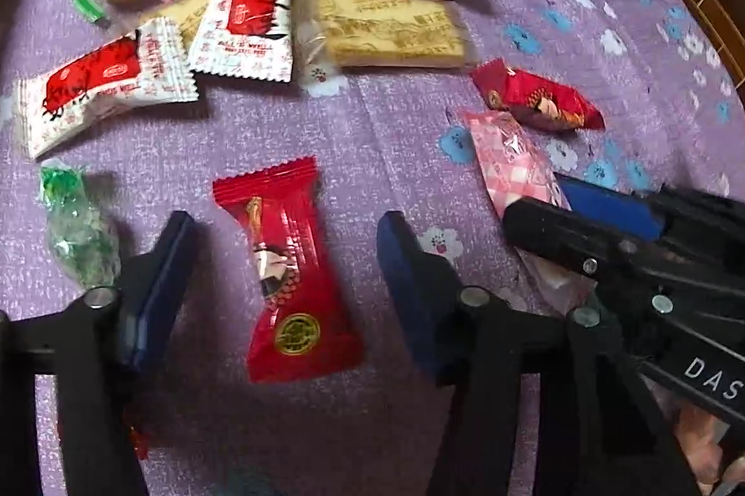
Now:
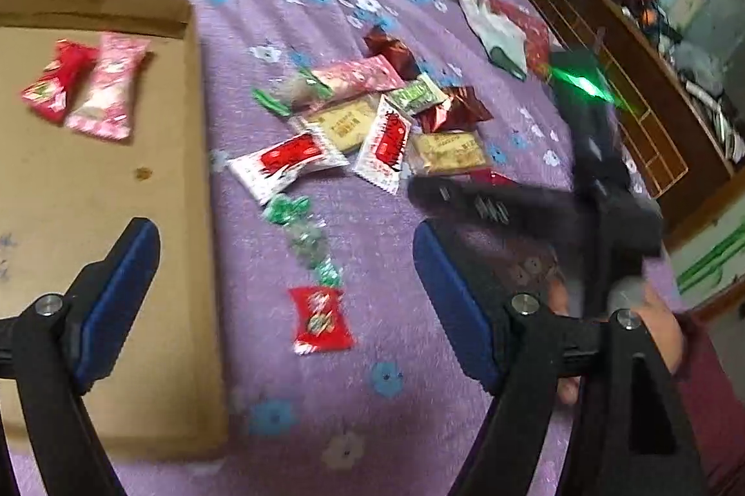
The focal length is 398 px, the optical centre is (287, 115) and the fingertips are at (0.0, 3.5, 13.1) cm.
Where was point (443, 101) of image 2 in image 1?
out of view
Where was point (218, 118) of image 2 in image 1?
[17, 50]
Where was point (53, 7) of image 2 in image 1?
out of view
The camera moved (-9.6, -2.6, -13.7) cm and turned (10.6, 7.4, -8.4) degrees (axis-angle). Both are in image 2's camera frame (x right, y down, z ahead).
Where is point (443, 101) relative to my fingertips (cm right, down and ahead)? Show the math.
Match in image 1: out of view, so can't triangulate
Depth by eye ~ 33.9 cm
Right of the camera ~ 14.1 cm
Down from the camera ~ -1.3 cm
Offset = (right, down, depth) - fingertips = (14.1, -1.3, 33.9) - (0.0, 3.5, 13.1) = (14.1, -4.8, 20.8) cm
Between the fingers? no
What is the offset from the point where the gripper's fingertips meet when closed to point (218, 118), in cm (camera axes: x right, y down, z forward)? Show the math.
Match in image 1: (17, 50)
Lens distortion: too large to triangulate
Depth by eye ~ 28.1 cm
Right of the camera = (x - centre x) * depth / focal length = (218 - 287) * 28.1 / 398 = -4.9 cm
Down from the camera = (y - centre y) * depth / focal length = (118 - 115) * 28.1 / 398 = 0.2 cm
Offset = (right, down, depth) - fingertips = (-4.9, 0.2, 28.1) - (0.0, 3.5, 13.1) = (-4.9, -3.3, 15.0) cm
Between the fingers? no
